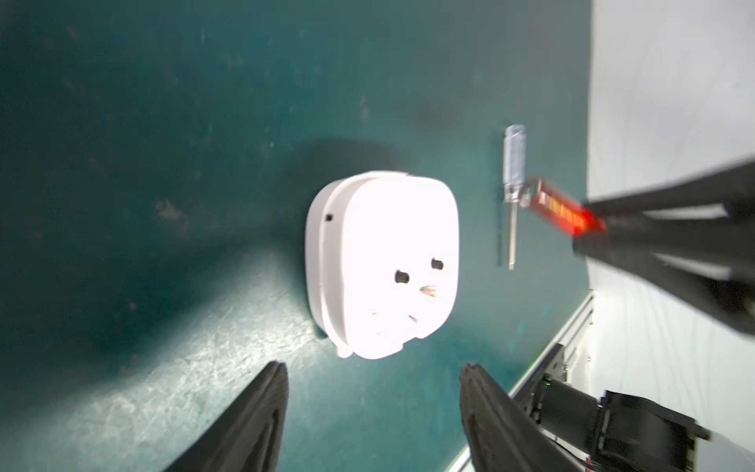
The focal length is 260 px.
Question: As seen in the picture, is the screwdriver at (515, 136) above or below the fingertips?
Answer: Above

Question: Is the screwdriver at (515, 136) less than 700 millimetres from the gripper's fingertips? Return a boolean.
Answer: True

